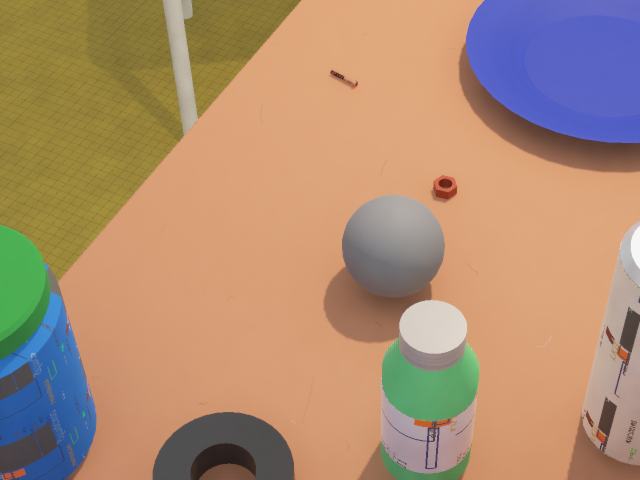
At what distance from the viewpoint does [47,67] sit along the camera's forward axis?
2.27 metres

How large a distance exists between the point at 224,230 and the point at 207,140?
8.0 cm

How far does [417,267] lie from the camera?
0.64m

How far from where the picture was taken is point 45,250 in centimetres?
196.1

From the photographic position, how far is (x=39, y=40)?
2.33 meters

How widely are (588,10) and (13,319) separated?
49.0cm

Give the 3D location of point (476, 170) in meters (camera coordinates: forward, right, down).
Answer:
(0.740, 0.096, -0.043)

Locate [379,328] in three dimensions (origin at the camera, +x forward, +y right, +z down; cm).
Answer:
(66.0, 3.3, 4.9)

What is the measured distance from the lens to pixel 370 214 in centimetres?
64.4

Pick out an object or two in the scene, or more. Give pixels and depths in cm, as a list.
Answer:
- nut [445,183]: 73.0 cm

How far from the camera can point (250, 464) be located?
596 millimetres

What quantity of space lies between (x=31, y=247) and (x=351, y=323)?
0.20 m

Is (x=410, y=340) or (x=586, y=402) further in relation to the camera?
(x=586, y=402)

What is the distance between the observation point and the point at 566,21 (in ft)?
2.72

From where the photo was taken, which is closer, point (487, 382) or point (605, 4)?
point (487, 382)

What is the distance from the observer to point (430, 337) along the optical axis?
52.8 cm

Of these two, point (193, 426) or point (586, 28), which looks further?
point (586, 28)

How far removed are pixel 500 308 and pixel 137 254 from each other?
0.695 feet
